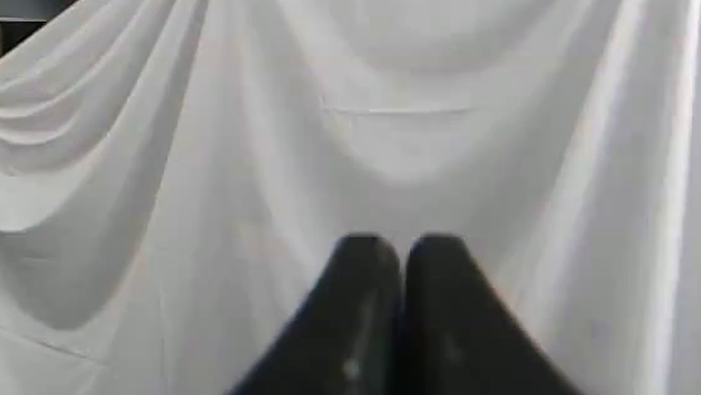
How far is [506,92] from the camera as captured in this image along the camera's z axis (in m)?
1.479

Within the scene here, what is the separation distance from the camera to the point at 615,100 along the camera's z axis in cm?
137.0

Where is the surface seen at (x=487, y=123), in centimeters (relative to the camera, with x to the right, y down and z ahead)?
(18.3, -9.9, 150.0)

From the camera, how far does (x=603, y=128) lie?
1381mm

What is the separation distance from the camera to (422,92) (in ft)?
5.135

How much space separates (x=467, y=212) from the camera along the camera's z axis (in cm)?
153.6

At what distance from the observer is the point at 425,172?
156.6 cm

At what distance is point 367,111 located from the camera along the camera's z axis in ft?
5.317

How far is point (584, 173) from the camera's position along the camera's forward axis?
140.3cm

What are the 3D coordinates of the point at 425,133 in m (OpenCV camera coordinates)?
(0.104, -0.089, 1.562)

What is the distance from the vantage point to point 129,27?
201.8 centimetres

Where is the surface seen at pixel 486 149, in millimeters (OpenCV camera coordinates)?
(181, -64, 1503)
